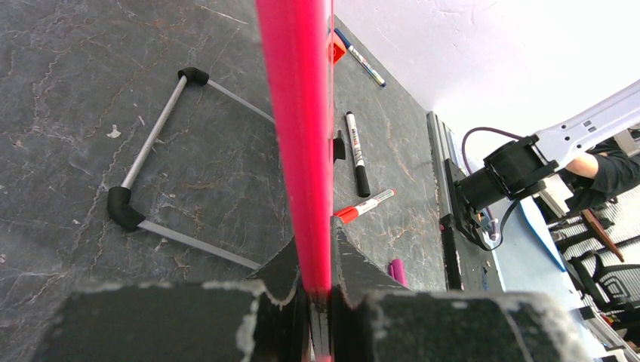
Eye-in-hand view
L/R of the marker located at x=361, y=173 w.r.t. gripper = right
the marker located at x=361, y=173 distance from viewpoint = 37.6 centimeters
